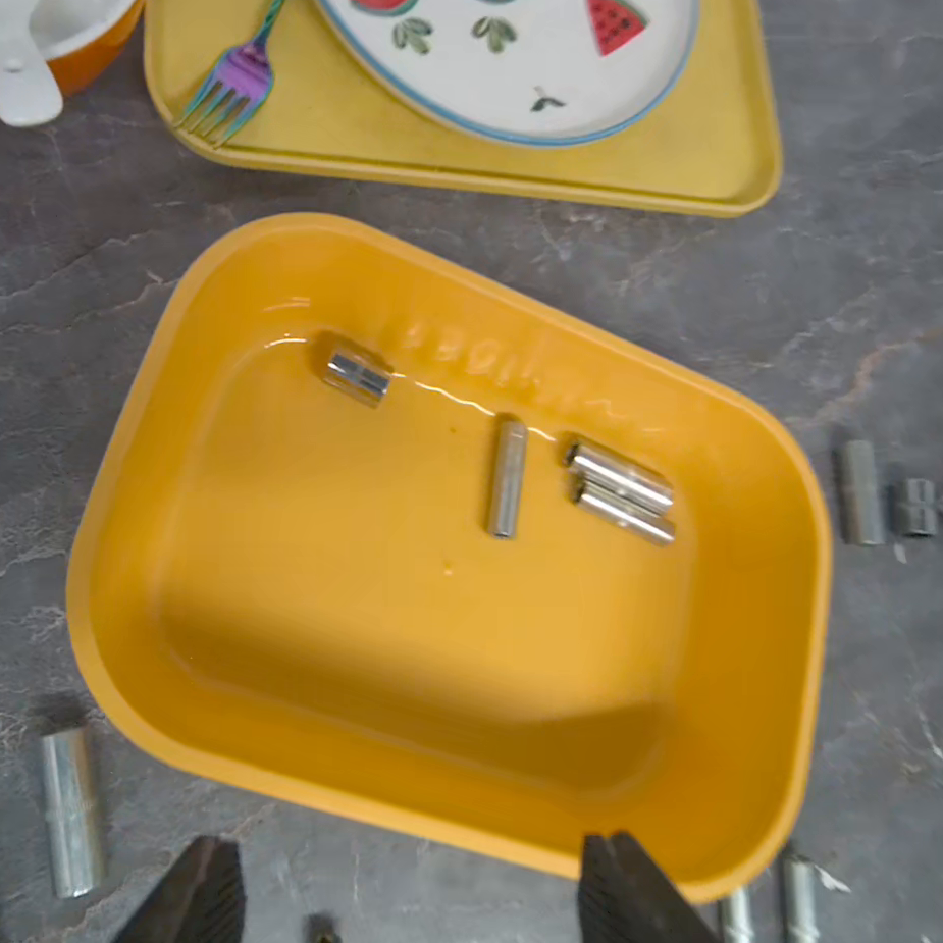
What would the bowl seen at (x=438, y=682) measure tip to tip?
Best guess, 24.6cm.
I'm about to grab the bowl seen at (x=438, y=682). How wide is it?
Probably around 16.4cm.
